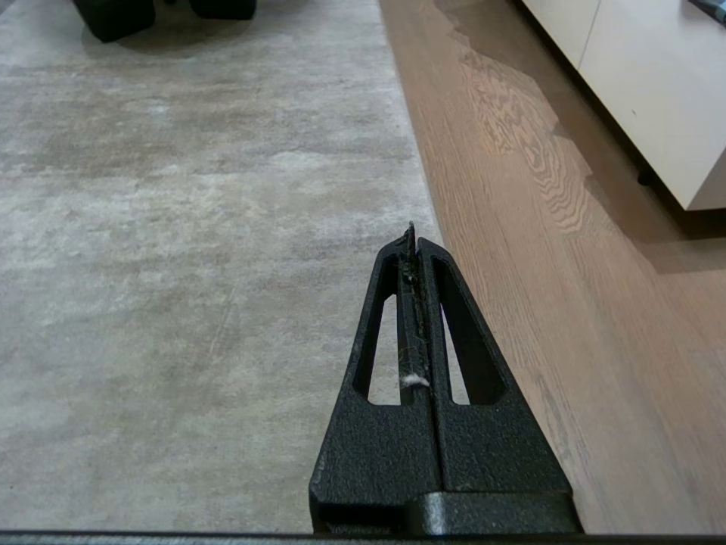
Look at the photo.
less depth (the point at (x=275, y=275) vs the point at (x=587, y=502)):
the point at (x=587, y=502)
less depth (the point at (x=547, y=373) vs the point at (x=80, y=62)):
the point at (x=547, y=373)
camera-to-point at (x=423, y=150) distance:
129.4 cm
the point at (x=457, y=213)–the point at (x=587, y=502) distance:
64.7 cm
the point at (x=457, y=213) range from camera:
113.2 cm
3D distance between the point at (x=423, y=150) and the point at (x=80, y=62):
117.9 cm
